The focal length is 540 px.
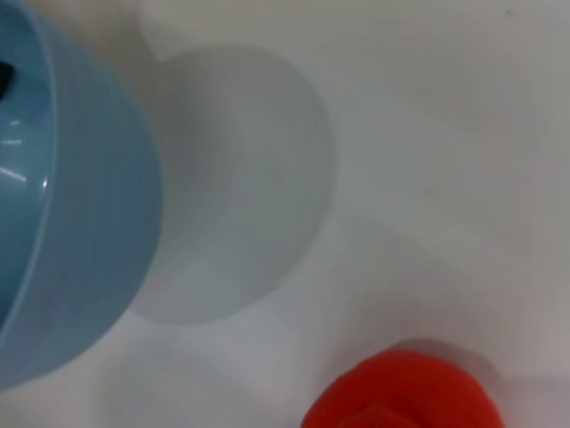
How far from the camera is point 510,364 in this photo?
21.3cm

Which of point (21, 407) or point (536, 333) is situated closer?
point (536, 333)

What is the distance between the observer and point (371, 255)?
0.785 feet

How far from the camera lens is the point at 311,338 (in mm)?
240

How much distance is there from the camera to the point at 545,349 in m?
0.210

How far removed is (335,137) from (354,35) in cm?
5.3

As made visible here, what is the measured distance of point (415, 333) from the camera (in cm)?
22.8

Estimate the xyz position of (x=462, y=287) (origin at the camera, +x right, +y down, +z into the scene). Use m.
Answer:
(0.071, 0.030, 0.225)

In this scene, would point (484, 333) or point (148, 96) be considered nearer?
point (484, 333)

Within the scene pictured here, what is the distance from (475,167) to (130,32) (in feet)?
0.683

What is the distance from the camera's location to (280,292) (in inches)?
9.87

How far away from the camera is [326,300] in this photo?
24.2 cm

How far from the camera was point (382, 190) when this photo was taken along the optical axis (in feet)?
0.801

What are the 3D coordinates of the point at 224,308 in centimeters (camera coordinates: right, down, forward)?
(-3.2, 4.5, 26.1)

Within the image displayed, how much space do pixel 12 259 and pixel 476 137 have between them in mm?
257

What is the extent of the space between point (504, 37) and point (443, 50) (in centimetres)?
2.6

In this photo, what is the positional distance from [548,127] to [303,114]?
10.9 centimetres

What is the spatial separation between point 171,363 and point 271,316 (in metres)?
0.057

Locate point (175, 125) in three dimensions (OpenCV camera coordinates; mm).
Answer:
(-62, -48, 291)

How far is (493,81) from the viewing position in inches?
9.35
